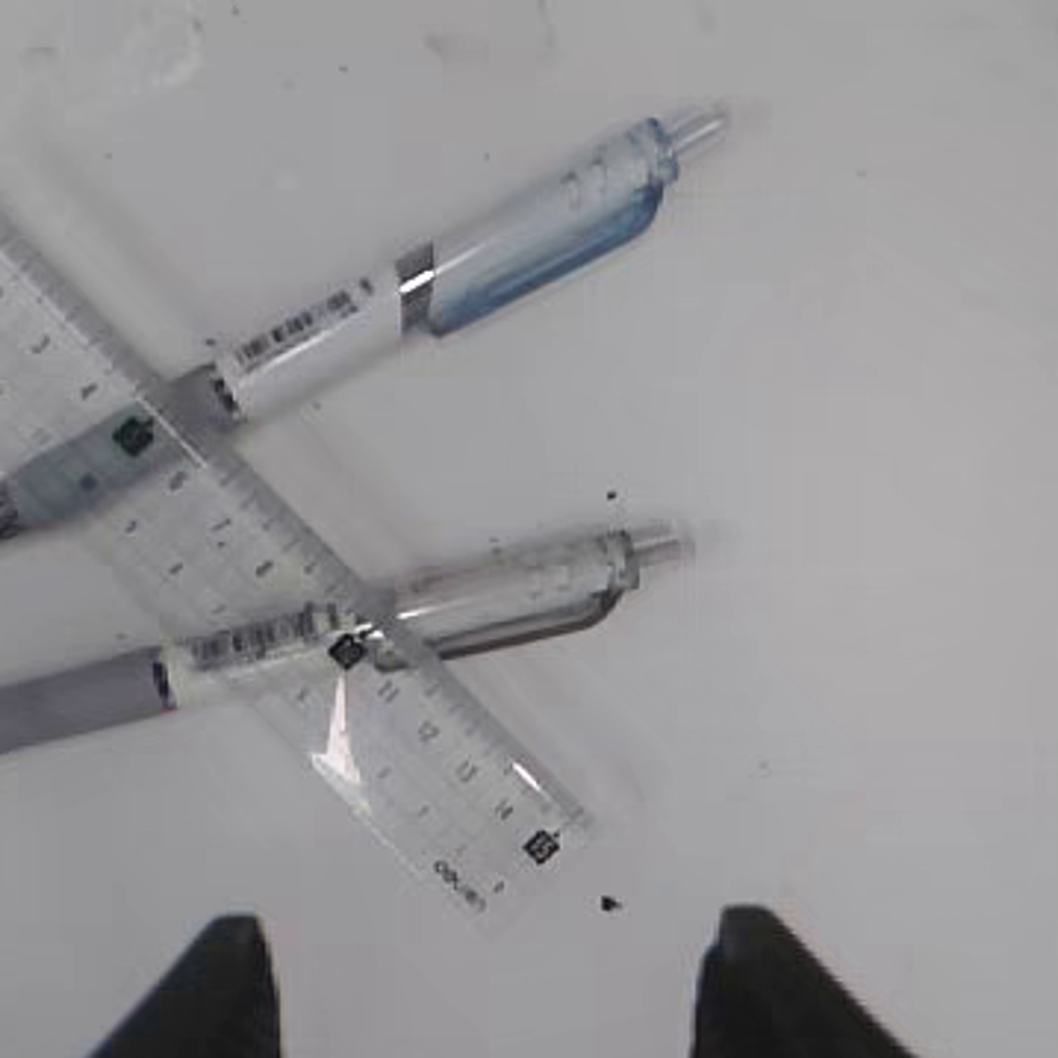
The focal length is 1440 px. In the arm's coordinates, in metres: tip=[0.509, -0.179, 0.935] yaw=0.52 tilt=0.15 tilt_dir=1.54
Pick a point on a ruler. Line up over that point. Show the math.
Ruler: at (201, 529)
Going straight down, the gripper lands at: (401, 561)
Gap right in the image ≈ -0.034 m
Gap up in the image ≈ 0.008 m
Image right, in the arm's axes = (cos(yaw), sin(yaw)) = (cos(0.52), sin(0.52)) = (0.868, 0.497)
Image up, in the arm's axes = (-sin(yaw), cos(yaw)) = (-0.497, 0.868)
Move = gap right × image right + gap up × image up = -0.034 × (0.868, 0.497) + 0.008 × (-0.497, 0.868) = (-0.033, -0.010) m
New position = tip + move = (0.509, -0.179) + (-0.033, -0.010) = (0.476, -0.189) m
Length of the move = √((-0.033)² + (-0.010)²) = 0.034 m
Lined up to begin with (within 0.02 m)? 0.034 ≥ 0.02, so no
